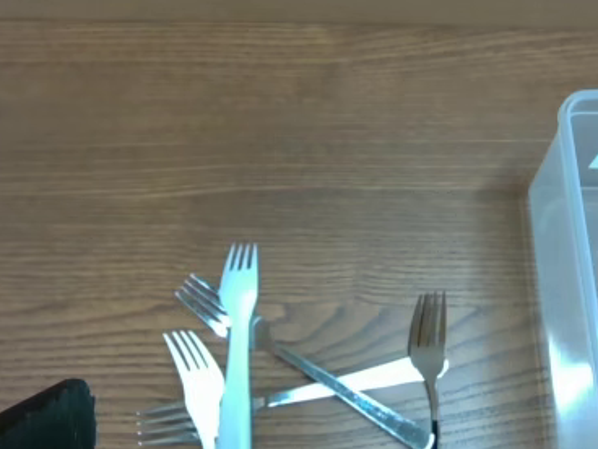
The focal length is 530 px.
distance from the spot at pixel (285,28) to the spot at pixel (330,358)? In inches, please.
11.4 inches

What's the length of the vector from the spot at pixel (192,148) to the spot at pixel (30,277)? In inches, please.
5.7 inches

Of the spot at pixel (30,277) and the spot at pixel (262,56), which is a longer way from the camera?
the spot at pixel (262,56)

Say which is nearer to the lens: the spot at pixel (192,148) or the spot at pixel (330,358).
the spot at pixel (330,358)

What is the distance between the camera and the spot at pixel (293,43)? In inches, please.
18.2 inches

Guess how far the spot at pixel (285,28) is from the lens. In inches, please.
18.5 inches

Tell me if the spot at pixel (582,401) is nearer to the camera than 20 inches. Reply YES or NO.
YES

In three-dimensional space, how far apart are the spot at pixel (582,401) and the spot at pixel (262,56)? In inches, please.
14.0 inches

